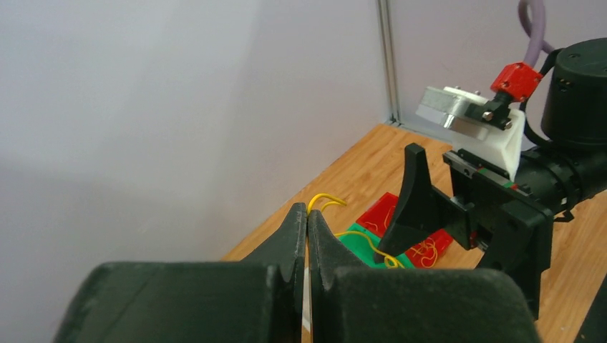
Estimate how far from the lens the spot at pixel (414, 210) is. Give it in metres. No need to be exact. About 0.29 m
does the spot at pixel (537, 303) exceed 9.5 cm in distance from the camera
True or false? True
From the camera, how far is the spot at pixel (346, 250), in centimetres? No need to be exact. About 9 cm
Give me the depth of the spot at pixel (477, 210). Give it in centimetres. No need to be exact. About 24 cm
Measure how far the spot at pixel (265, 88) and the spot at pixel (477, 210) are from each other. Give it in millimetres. About 625 mm
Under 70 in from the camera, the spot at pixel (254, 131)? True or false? True
